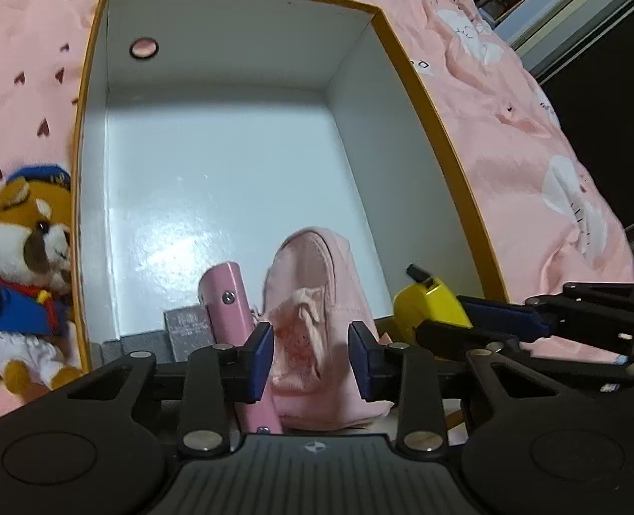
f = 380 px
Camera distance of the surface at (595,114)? 49.5 inches.
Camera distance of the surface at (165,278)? 8.9 inches.
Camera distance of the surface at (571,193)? 13.1 inches.
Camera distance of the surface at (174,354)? 6.6 inches.
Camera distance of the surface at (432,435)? 2.5 inches.
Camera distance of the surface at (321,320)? 5.6 inches.
